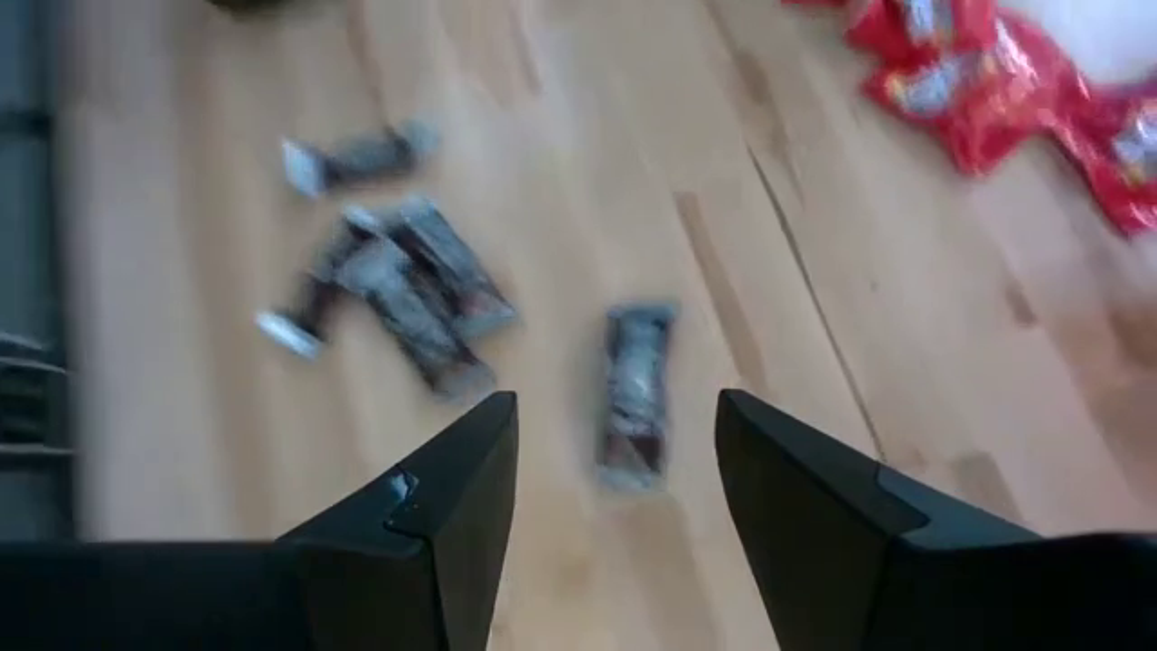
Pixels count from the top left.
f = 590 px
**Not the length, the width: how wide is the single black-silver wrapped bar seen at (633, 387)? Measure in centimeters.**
About 2.5 cm.

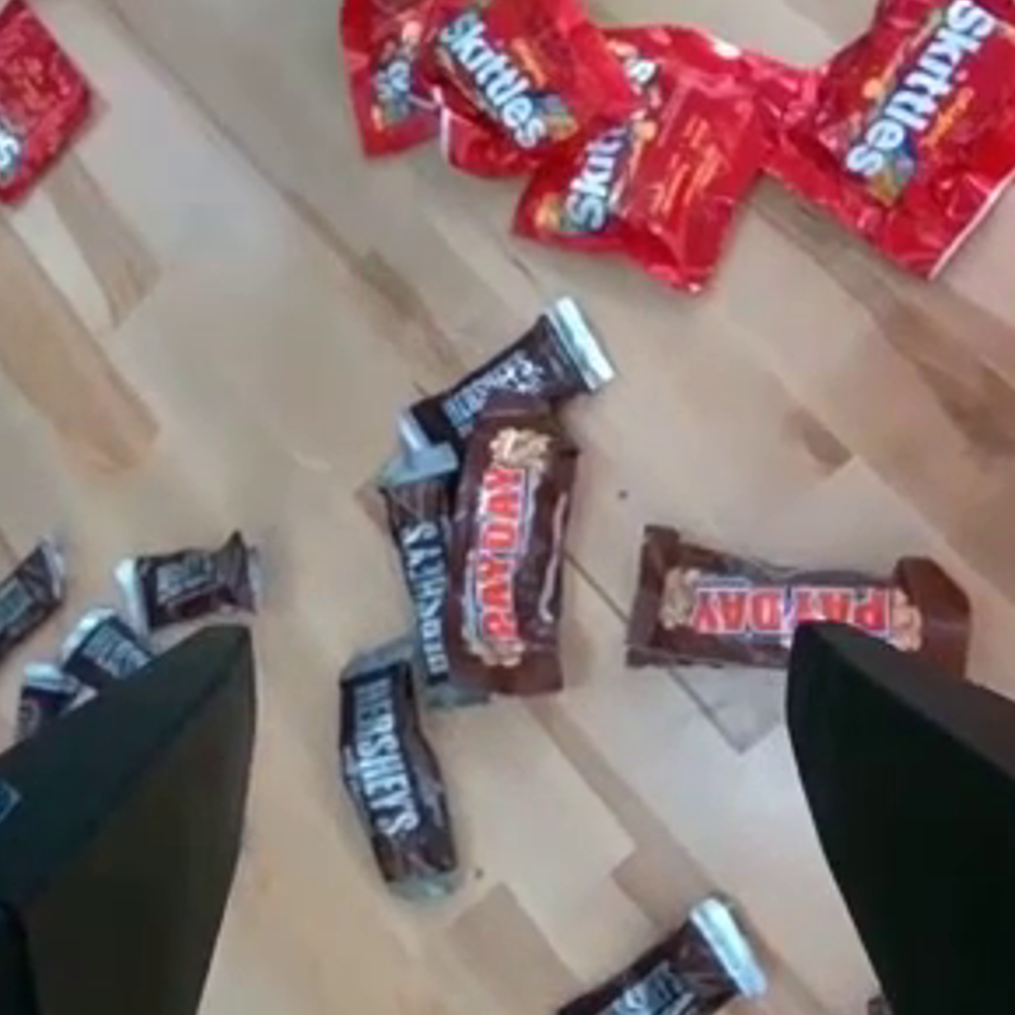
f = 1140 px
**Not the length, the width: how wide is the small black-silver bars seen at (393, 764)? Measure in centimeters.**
About 3.1 cm.

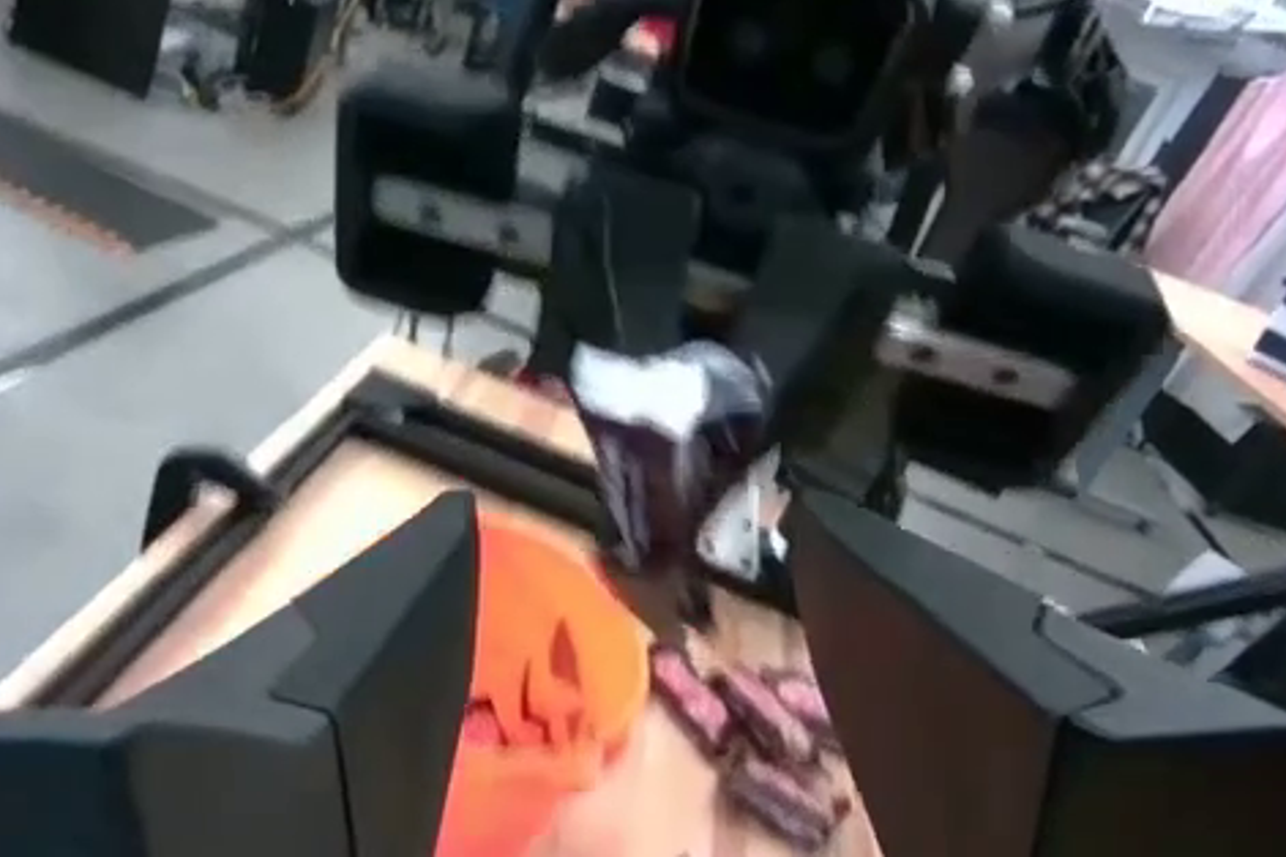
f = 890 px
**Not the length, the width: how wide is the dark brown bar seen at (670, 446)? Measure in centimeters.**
About 2.9 cm.

